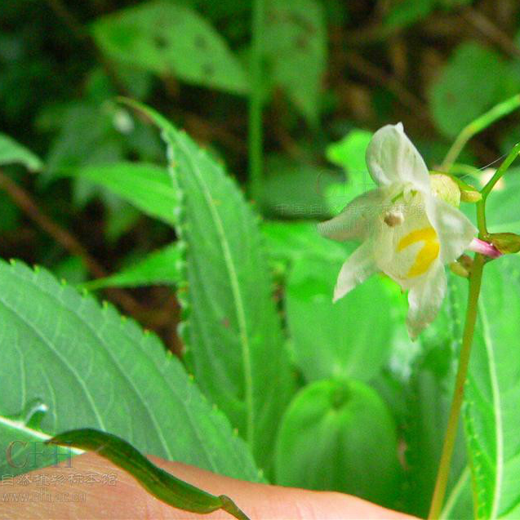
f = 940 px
the white flower at [400, 229] aperture needed	1.6 cm.
approx. length of the white flower at [400, 229]	2.4 cm.
the flower petal at [425, 300] distance from lens	10.3 cm.
